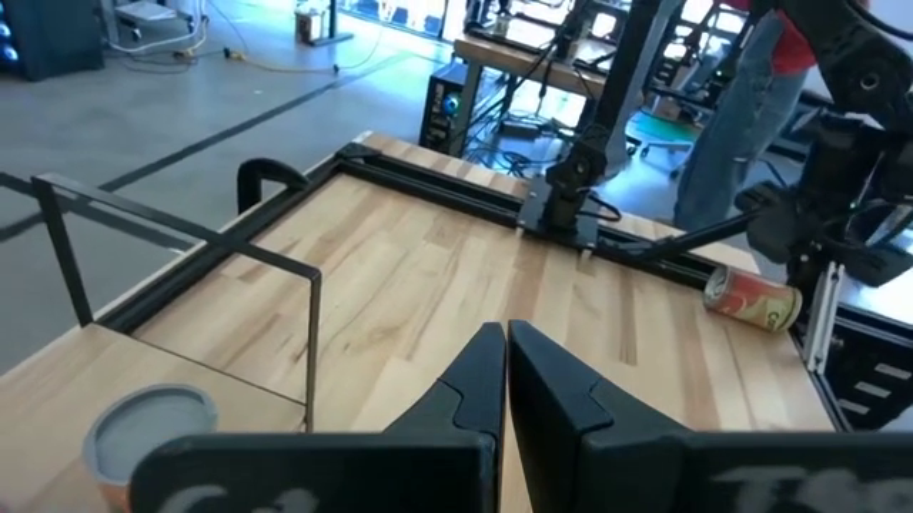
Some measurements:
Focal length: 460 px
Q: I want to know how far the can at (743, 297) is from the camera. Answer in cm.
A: ~62.8cm
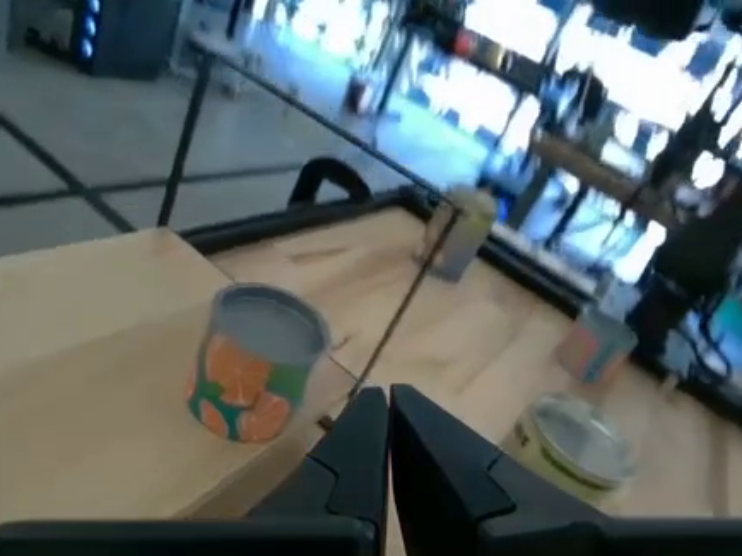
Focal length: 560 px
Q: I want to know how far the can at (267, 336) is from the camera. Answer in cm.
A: ~28.1cm
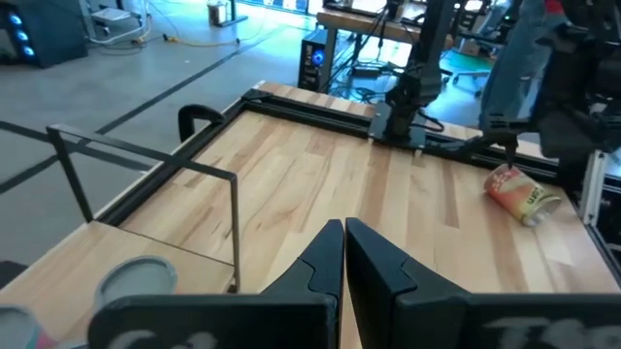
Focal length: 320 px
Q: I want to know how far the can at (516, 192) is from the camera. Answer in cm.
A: ~55.7cm
